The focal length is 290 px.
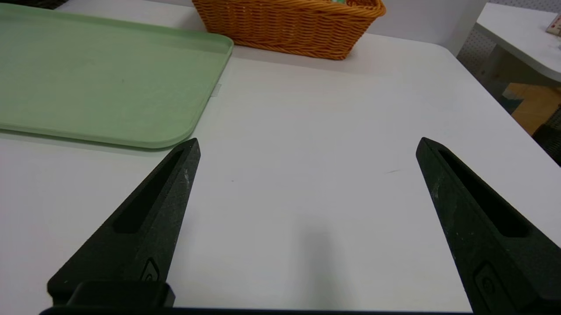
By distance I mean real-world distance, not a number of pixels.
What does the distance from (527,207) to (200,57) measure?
41.4 cm

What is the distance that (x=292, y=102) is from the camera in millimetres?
346

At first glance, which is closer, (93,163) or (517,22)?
(93,163)

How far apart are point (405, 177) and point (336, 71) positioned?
8.59 inches

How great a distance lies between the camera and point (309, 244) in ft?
0.67

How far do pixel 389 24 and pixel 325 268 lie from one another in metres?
0.54

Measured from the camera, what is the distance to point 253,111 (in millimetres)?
322

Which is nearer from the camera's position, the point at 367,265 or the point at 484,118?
the point at 367,265

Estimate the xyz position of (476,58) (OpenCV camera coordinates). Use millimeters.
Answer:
(619, -322, 900)

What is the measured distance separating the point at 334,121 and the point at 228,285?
0.21 metres

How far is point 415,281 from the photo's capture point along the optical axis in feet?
0.64

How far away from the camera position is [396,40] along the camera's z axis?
0.56 m

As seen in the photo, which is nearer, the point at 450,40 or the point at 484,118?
the point at 484,118

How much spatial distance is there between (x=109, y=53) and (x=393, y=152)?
38.0 cm

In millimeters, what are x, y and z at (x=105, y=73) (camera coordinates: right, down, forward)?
(-213, -103, 339)

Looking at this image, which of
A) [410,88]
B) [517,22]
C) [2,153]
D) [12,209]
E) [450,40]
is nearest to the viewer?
[12,209]

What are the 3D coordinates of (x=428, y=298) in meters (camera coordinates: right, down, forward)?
(0.097, 0.092, 0.187)

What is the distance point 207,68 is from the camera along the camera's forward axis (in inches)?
14.89

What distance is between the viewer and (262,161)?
26.3 cm

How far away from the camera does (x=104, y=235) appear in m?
0.07

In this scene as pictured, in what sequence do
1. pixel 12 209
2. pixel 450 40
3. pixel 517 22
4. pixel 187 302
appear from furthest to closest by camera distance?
pixel 517 22, pixel 450 40, pixel 12 209, pixel 187 302

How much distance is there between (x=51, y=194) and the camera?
0.691 feet

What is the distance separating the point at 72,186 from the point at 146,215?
0.18 meters
